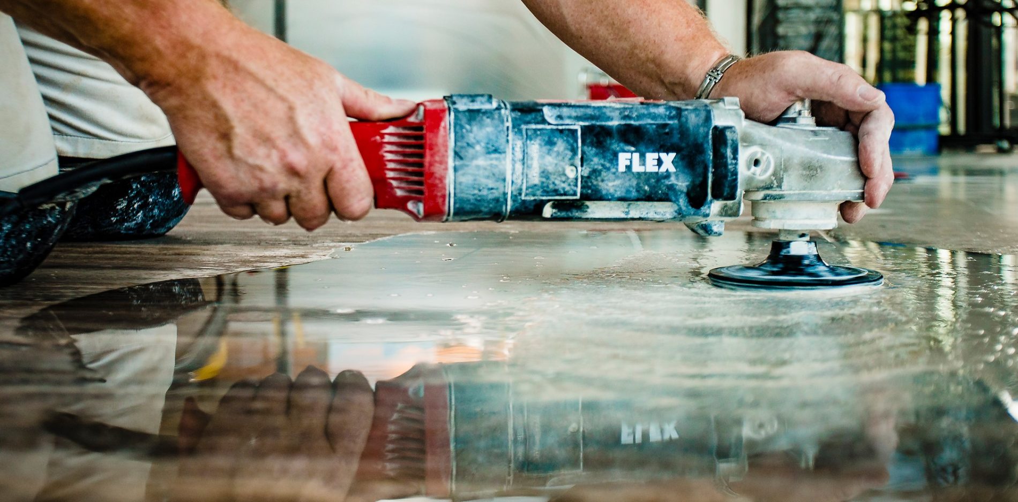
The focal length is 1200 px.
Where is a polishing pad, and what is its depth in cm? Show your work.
Location: (793, 271)
Edges: (710, 273), (883, 275)
Size in the image = sqrt((883 - 710)**2 + (275 - 273)**2) = 173 px
Actual size ~ 12.9 cm
Distance = focal length * actual size / size in the image = 1200 * 12.9 / 173 = 89.5 cm
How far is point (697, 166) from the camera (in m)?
0.827
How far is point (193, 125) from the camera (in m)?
0.739
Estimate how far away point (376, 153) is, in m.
0.790
